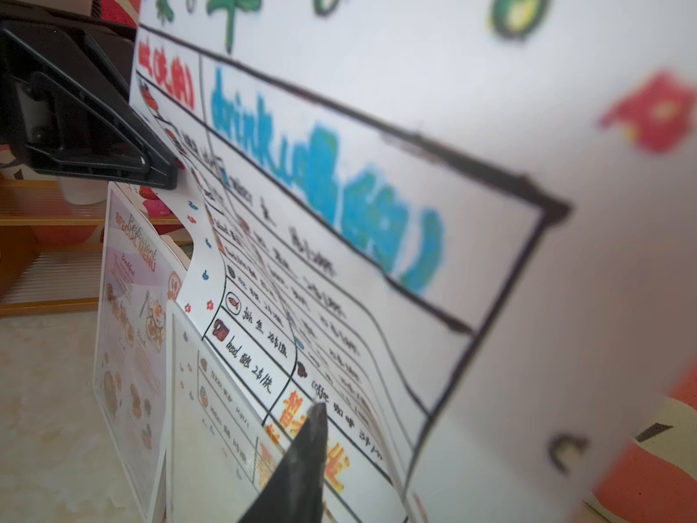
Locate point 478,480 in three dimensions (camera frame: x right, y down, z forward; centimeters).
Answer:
(2.9, 4.5, 6.3)

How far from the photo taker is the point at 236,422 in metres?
0.209

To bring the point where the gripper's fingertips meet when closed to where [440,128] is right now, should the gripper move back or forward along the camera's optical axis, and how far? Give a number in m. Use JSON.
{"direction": "back", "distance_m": 0.051}

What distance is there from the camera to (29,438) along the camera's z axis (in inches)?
16.97

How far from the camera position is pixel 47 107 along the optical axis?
0.148 meters

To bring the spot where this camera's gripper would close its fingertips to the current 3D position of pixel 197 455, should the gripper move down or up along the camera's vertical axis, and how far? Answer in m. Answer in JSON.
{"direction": "down", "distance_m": 0.104}

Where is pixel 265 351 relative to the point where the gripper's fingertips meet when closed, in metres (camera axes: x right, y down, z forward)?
(-0.060, 0.004, 0.093)

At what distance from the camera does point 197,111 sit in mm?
99

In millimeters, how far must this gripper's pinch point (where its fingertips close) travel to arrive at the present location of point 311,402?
82

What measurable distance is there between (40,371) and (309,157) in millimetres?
664

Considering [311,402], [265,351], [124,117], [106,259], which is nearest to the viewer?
[124,117]

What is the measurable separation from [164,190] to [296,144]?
144mm

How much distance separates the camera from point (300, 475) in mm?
74

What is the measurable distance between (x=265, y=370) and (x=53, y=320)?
61.0 cm

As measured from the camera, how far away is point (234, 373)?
201mm

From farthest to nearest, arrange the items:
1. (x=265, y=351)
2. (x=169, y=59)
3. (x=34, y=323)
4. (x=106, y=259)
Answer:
(x=34, y=323) > (x=106, y=259) > (x=265, y=351) > (x=169, y=59)

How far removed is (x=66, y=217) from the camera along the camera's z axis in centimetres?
55.0

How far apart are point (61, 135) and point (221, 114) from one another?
12.9 cm

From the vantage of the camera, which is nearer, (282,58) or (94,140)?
(282,58)

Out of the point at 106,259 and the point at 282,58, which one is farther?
the point at 106,259

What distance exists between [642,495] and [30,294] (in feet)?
3.413

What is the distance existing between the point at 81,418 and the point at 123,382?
138 millimetres

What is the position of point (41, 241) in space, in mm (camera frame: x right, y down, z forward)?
(-647, -40, 680)

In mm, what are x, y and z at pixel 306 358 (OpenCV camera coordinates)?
(-23, 51, 169)

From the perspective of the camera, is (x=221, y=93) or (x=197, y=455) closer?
(x=221, y=93)

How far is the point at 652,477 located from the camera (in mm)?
356

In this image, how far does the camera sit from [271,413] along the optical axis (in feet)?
0.605
